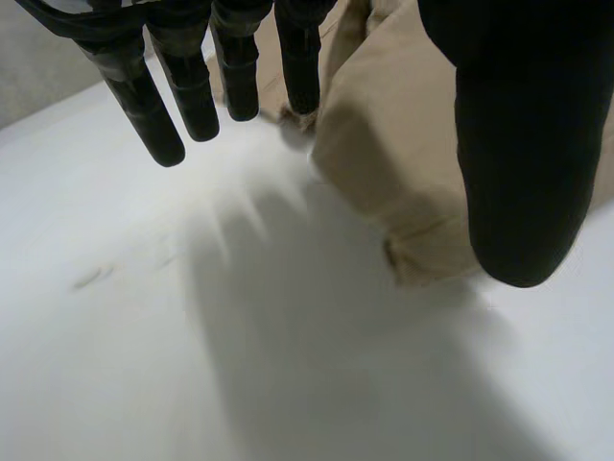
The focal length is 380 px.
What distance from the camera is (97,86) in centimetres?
64.7

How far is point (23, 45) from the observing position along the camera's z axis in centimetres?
59.3

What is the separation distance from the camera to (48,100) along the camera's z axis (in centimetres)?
64.3

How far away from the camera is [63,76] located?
2.076ft

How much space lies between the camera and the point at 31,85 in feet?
2.048

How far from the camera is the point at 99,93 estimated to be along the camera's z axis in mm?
613

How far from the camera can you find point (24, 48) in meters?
0.595

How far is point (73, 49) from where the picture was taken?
61.8 cm
